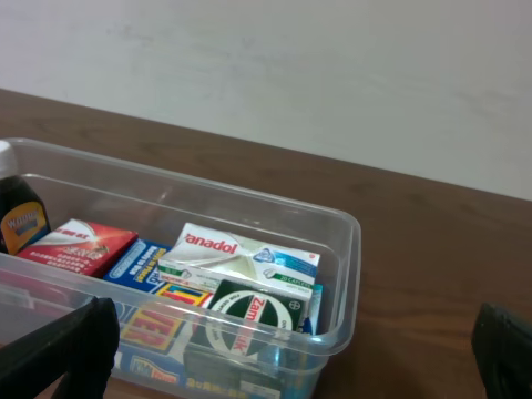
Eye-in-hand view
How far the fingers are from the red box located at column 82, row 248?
roughly 25.8 cm
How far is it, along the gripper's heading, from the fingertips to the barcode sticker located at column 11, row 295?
roughly 10.9 cm
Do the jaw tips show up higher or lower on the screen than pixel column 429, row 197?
lower
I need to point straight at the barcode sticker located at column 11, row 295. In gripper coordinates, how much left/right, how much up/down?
18.3 cm to the left; 8.1 cm down
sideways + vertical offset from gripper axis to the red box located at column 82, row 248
17.2 cm to the left; 8.6 cm down
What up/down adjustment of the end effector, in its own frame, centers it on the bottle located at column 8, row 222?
5.9 cm down
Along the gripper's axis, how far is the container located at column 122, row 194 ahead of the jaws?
roughly 22.4 cm
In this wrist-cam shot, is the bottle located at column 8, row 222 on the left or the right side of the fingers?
left
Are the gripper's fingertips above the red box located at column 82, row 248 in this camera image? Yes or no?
no
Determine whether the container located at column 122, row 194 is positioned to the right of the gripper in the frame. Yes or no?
no
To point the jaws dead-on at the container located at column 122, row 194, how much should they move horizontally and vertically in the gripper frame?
15.8 cm to the left; 6.1 cm down
